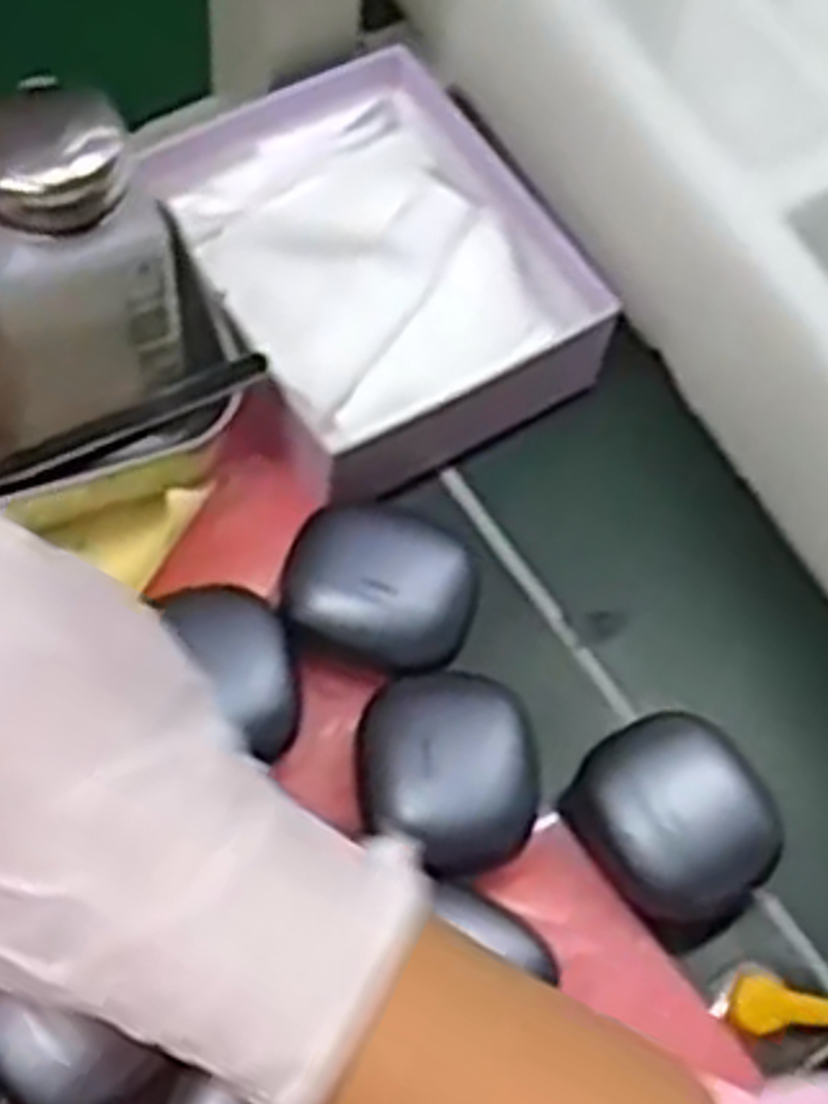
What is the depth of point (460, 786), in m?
0.43
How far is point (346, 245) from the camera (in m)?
0.52
